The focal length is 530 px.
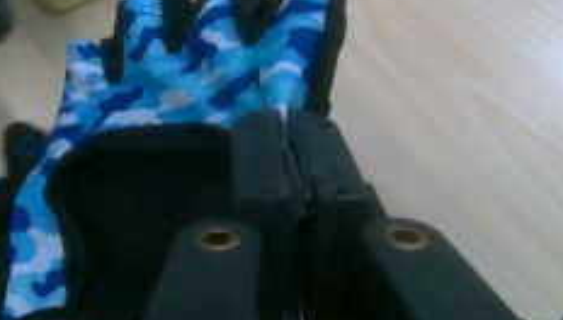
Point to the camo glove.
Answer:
(202, 69)

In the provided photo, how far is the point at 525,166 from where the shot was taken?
23.3 centimetres

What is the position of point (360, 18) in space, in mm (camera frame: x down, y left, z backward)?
(-73, -40, -270)

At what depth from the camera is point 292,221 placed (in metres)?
0.078

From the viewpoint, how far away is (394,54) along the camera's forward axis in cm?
25.9

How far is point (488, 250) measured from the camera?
0.694ft

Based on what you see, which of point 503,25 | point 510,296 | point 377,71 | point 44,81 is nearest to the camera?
point 510,296

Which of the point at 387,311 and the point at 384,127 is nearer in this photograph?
the point at 387,311

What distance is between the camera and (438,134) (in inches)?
9.32

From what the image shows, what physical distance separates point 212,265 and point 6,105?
19.9 centimetres

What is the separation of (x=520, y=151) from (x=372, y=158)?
0.212 ft

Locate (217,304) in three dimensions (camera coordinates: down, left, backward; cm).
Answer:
(1.6, 0.7, -5.9)

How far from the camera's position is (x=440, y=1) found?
11.06 inches

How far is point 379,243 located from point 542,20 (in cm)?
25.5

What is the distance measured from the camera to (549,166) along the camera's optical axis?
0.767 ft

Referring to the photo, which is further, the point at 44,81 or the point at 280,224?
the point at 44,81

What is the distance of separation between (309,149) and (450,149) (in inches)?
6.27

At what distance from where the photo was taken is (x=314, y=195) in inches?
3.15
